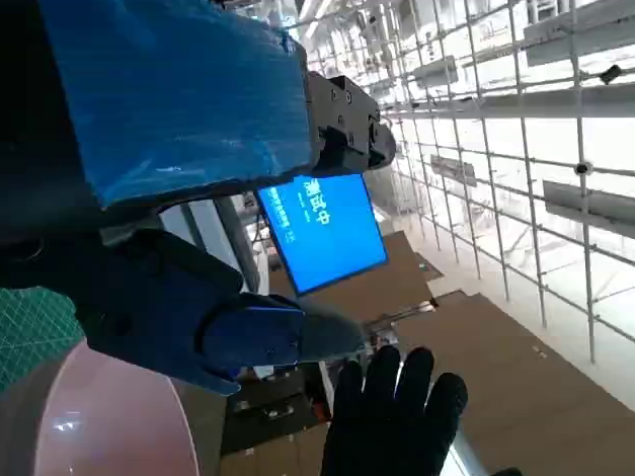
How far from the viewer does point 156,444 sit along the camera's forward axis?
0.933 feet

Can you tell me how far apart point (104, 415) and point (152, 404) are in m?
0.033

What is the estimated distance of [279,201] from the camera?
49.43 inches

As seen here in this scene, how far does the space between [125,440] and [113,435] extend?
12 mm

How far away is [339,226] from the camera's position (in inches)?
51.75

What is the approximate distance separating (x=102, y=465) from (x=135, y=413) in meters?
0.037

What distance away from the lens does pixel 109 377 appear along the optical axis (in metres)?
0.293

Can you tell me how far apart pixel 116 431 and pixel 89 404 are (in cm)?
2.8

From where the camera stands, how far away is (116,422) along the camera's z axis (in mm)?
285

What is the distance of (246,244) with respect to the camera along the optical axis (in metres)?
1.274

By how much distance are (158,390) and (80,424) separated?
2.14 inches

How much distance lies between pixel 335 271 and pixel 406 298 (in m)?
2.567

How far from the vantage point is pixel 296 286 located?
1324mm

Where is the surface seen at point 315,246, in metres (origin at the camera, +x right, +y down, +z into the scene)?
(-0.007, 0.029, 1.311)

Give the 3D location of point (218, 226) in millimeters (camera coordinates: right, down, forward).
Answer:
(-287, -33, 1151)

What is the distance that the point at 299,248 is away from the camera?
1.303 m

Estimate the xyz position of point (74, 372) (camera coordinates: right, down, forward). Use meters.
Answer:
(-0.169, 0.093, 0.273)

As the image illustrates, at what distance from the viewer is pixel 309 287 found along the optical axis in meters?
1.329
